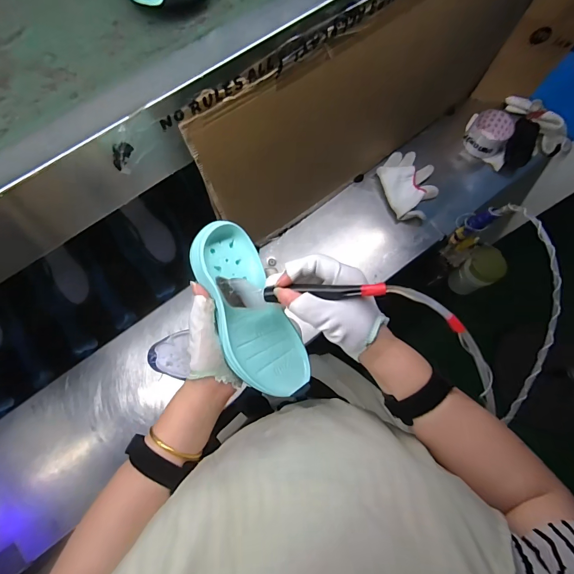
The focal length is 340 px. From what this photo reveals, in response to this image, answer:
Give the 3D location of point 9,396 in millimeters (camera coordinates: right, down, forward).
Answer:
(-549, 216, 667)

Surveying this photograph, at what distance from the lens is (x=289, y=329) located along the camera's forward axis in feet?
1.285

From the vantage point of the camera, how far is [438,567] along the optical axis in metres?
0.189

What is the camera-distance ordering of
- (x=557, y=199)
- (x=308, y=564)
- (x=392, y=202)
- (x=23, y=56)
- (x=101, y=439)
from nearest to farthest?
(x=308, y=564) < (x=23, y=56) < (x=101, y=439) < (x=392, y=202) < (x=557, y=199)

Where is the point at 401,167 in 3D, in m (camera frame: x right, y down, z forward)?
(0.240, -0.251, 0.708)

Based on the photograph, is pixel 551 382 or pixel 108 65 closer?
pixel 108 65

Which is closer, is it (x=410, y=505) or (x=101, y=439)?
(x=410, y=505)

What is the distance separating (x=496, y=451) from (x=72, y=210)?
0.715m

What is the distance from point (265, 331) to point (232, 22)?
0.311 metres

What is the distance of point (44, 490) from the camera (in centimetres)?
58.2

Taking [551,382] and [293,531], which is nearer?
[293,531]

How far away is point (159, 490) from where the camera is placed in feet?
1.056

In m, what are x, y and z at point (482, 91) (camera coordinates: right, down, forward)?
(0.436, -0.437, 0.749)

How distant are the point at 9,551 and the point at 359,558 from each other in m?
0.686

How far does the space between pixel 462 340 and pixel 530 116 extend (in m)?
0.720

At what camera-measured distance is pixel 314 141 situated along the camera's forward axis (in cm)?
61.4

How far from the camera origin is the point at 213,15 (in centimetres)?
32.0

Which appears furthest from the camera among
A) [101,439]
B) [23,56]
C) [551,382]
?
[551,382]

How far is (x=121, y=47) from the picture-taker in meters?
0.309

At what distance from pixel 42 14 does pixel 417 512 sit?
0.520 metres

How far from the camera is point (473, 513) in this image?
221 mm

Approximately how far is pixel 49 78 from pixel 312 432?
399 mm

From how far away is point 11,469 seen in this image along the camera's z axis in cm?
58.8
